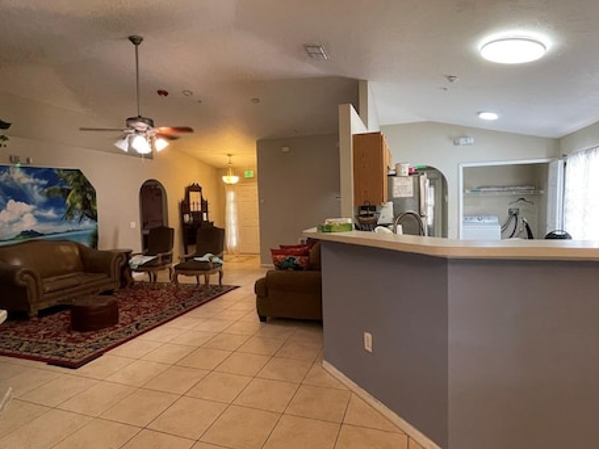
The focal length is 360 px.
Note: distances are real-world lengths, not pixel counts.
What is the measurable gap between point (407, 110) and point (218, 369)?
173 inches

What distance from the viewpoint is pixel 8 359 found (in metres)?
3.19

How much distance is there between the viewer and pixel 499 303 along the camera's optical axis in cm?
167

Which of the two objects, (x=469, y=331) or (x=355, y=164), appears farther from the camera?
(x=355, y=164)

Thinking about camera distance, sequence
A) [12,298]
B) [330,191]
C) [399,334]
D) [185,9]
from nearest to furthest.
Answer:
[399,334] < [185,9] < [12,298] < [330,191]

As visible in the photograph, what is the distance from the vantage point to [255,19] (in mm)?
2977

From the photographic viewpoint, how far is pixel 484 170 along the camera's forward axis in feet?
24.8

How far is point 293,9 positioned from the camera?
8.81 feet

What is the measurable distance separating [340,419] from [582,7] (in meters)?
2.84

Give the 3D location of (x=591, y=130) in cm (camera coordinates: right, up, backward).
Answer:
(372, 119, -461)

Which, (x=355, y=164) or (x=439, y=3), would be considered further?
(x=355, y=164)

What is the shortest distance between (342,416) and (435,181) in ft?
16.4

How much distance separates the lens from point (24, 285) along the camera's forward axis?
425cm

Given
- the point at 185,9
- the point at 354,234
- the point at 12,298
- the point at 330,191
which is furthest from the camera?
the point at 330,191

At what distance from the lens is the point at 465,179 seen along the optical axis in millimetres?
7714

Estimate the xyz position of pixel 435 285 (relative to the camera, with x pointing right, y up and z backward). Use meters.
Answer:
(0.69, -0.31, -1.80)

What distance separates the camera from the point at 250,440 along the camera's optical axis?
2008 millimetres

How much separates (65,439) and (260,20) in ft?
10.7

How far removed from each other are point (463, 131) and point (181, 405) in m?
5.80

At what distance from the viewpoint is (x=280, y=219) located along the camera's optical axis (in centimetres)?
769

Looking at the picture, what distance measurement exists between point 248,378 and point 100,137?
5431 millimetres

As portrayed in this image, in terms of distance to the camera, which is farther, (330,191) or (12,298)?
(330,191)

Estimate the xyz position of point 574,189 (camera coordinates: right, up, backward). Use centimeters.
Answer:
(390, 49, -511)
